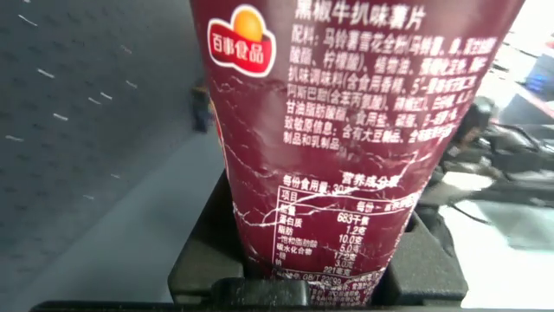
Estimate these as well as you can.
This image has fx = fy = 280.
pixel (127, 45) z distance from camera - 384 millimeters
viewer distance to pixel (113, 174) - 413 millimeters
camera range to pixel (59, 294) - 303 millimeters
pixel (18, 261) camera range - 299 millimeters
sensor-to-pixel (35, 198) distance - 305 millimeters
